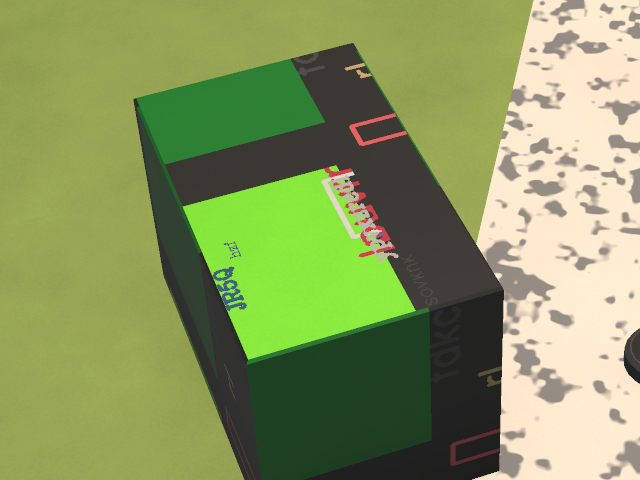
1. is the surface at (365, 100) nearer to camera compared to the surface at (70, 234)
yep
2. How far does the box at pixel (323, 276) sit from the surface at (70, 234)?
about 16cm
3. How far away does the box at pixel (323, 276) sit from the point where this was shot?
about 44cm
